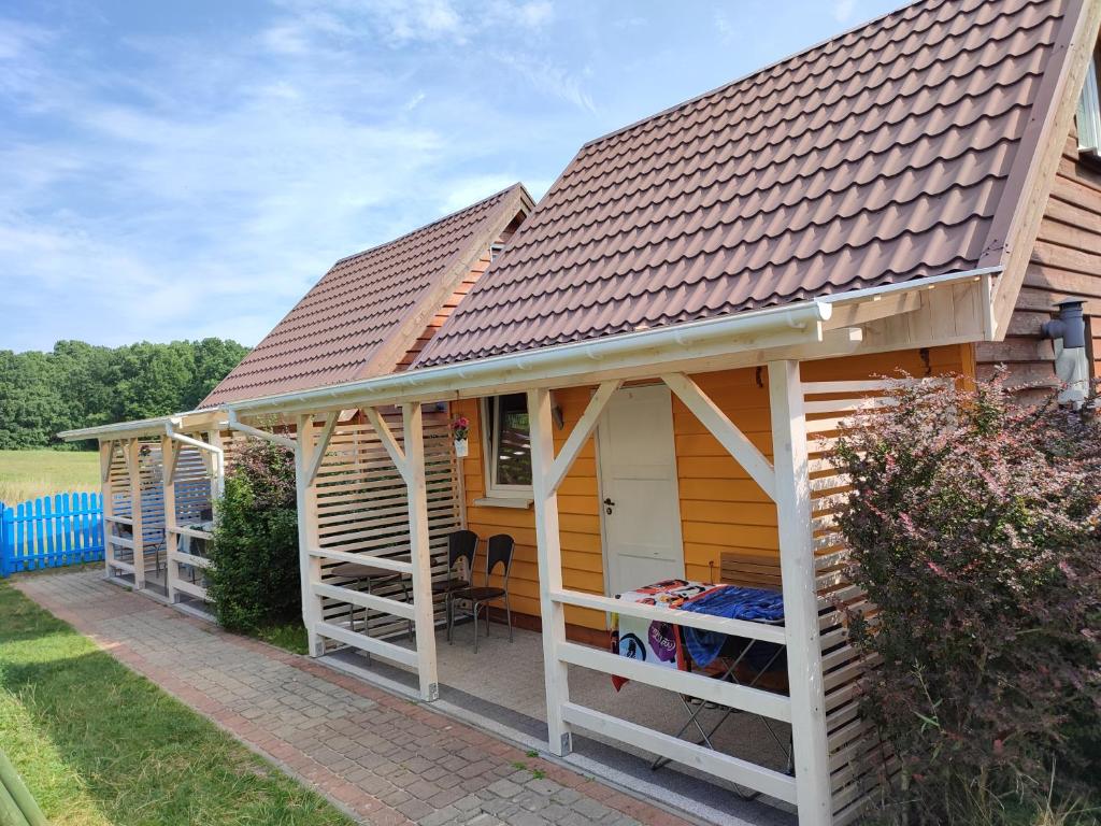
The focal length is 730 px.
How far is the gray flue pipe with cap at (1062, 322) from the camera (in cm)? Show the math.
Edges: (1068, 299), (1068, 348)
True size: about 31.6 cm
Apparent size = 348 - 299 = 49 px
Depth = focal length * true size / apparent size = 730 * 31.6 / 49 = 470.8 cm
